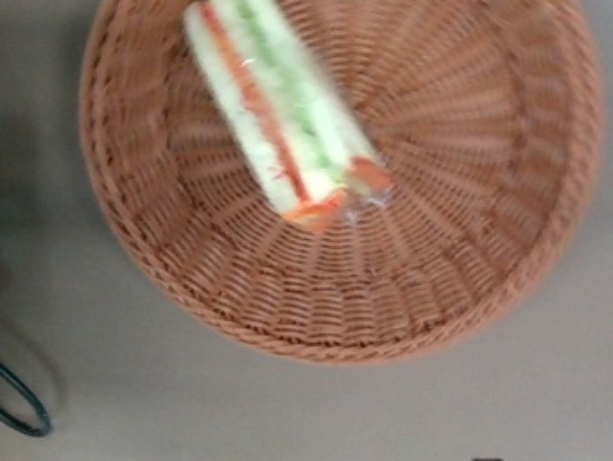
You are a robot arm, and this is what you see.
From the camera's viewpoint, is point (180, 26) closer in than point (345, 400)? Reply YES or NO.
YES
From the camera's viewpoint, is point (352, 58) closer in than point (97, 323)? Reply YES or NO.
YES
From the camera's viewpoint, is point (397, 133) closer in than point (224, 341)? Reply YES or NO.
YES
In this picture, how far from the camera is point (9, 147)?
47.4 centimetres
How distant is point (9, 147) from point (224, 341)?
19.8 centimetres
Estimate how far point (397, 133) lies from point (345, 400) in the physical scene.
22.0 centimetres
